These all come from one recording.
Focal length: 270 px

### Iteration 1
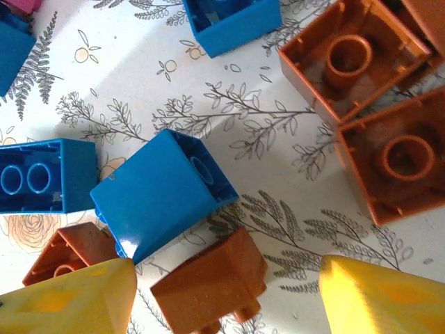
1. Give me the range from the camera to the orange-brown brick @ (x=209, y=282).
Around 8.4 centimeters.
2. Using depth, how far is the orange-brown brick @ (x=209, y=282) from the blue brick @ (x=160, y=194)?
Around 3.2 centimeters.
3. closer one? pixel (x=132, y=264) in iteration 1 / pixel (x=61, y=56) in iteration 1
Pixel (x=132, y=264) in iteration 1.
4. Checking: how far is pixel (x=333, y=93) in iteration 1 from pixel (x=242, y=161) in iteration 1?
Around 4.4 centimeters.

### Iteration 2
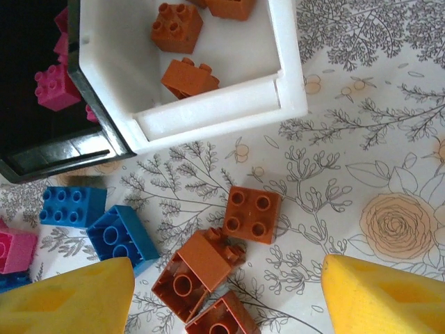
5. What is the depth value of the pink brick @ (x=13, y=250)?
Around 22.2 centimeters.

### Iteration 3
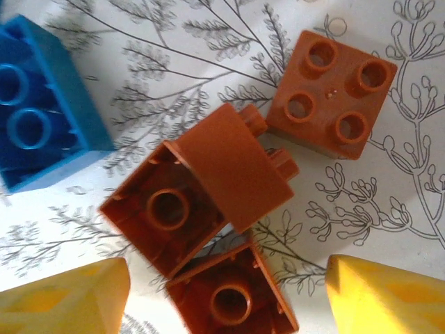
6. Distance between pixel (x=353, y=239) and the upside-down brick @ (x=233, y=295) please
Around 5.1 centimeters.

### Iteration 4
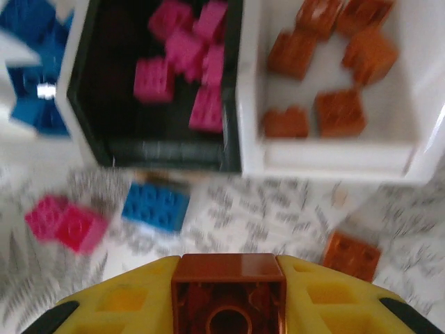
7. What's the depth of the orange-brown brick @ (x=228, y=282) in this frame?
Around 7.6 centimeters.
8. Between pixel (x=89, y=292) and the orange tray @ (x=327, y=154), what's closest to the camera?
Pixel (x=89, y=292).
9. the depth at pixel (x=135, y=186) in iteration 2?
Around 22.2 centimeters.
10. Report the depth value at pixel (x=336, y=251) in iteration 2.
Around 16.6 centimeters.
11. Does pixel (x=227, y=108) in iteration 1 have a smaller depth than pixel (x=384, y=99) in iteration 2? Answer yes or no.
Yes.
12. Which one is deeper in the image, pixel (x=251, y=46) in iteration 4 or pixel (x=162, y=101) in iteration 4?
Pixel (x=162, y=101) in iteration 4.
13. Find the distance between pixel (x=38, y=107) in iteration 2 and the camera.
Around 25.0 centimeters.
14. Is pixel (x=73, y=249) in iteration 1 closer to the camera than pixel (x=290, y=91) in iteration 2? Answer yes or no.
Yes.
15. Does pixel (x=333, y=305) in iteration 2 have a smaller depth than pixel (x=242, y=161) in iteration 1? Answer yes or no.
Yes.
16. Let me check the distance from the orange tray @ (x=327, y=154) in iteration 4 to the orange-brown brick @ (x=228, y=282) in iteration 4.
Around 12.6 centimeters.
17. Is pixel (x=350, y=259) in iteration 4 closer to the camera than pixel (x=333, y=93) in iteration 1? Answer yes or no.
No.
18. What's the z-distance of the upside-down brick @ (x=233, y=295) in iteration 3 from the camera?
Around 9.0 centimeters.
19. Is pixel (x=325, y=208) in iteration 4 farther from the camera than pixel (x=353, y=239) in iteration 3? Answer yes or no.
Yes.
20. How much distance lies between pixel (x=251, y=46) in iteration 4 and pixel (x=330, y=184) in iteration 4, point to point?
Around 11.9 centimeters.
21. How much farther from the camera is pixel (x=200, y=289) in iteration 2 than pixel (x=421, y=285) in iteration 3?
10.5 centimeters.
